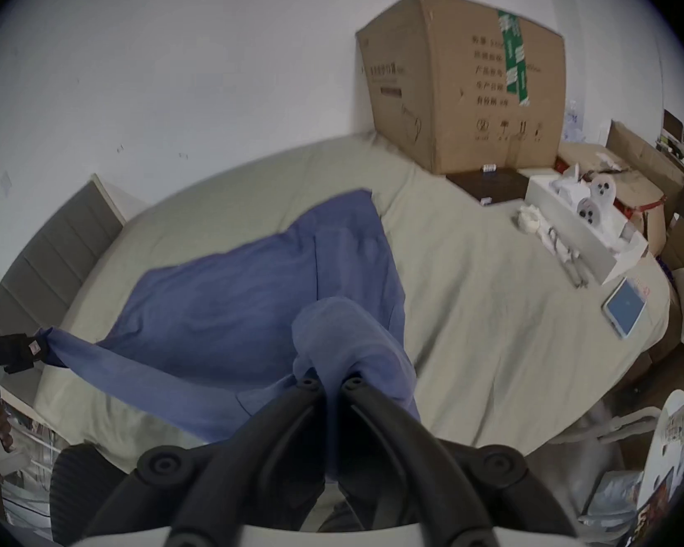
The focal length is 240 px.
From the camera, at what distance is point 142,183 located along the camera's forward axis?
0.897m

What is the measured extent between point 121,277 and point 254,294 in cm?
57.6

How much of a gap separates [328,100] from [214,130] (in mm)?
540

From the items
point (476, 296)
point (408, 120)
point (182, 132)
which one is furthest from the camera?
point (182, 132)

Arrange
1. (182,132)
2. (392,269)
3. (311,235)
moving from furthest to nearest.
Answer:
(182,132), (311,235), (392,269)

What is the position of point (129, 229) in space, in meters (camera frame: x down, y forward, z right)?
(-0.219, 0.838, -1.053)

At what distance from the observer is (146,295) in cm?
42.9

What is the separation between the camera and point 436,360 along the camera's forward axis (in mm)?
253

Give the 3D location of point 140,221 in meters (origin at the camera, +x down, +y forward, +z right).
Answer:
(-0.258, 0.859, -0.995)

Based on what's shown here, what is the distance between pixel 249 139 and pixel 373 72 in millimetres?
625

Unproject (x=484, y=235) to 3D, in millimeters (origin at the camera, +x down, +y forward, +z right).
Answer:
(-68, 378, 262)

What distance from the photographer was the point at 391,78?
1.925ft

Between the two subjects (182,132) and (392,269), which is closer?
(392,269)

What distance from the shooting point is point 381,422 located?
0.216ft

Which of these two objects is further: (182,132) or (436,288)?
(182,132)

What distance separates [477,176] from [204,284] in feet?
2.337

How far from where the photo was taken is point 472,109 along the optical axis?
0.436m

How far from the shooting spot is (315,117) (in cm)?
91.6

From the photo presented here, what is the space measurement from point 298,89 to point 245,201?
617 millimetres

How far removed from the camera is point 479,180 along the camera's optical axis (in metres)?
0.517

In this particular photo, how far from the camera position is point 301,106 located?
86.7cm

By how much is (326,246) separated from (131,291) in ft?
1.761
